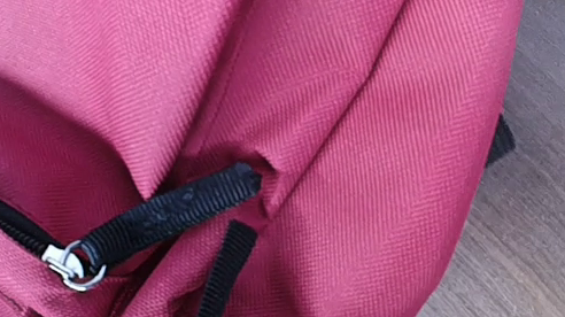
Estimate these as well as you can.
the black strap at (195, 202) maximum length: 5.6 centimeters.
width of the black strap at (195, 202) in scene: 1.2 centimeters.
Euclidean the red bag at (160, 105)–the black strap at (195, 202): 3.1 centimeters.
